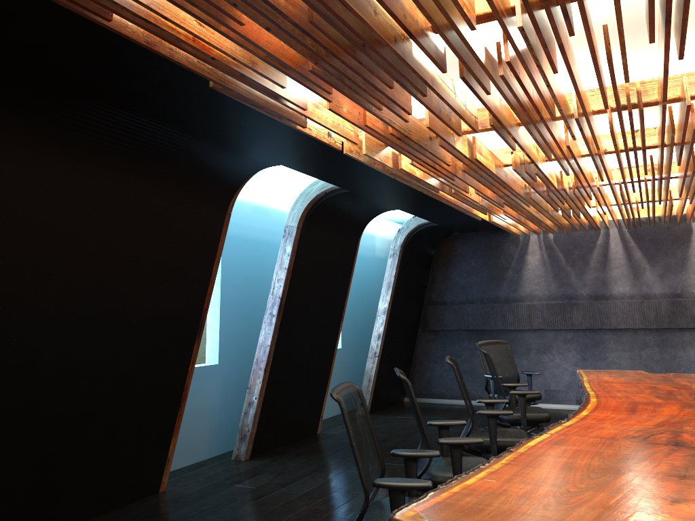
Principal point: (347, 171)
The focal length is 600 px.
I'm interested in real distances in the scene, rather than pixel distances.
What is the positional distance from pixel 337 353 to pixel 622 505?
25.9 feet

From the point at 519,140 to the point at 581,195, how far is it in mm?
2595

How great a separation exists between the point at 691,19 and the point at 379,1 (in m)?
2.77

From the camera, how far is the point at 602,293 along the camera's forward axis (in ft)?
32.8

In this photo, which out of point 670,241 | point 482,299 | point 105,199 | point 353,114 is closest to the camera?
point 353,114

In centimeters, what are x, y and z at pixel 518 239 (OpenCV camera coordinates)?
(310, 123, 1079)

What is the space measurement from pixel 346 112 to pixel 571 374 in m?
7.98

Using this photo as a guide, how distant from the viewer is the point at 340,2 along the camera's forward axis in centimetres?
253

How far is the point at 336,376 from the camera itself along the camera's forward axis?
9952mm

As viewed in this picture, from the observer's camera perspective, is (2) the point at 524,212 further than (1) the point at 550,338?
No

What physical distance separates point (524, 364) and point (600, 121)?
18.2 ft

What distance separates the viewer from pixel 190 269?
5.59 metres

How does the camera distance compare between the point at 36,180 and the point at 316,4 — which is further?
the point at 36,180

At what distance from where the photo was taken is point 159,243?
17.1ft

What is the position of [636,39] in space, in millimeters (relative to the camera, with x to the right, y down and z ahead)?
(2140, -981, 4411)

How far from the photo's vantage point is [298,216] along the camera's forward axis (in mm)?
7166

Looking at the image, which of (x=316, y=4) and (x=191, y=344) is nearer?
(x=316, y=4)

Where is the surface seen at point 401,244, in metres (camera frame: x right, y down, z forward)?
(0.91, 1.24, 10.02)

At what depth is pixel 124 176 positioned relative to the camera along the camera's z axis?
4.75 meters

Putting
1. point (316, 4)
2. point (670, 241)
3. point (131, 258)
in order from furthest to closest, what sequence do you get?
point (670, 241) → point (131, 258) → point (316, 4)

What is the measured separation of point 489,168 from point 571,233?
18.4 feet

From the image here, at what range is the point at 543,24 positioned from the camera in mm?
2974

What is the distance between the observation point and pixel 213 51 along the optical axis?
3036 millimetres
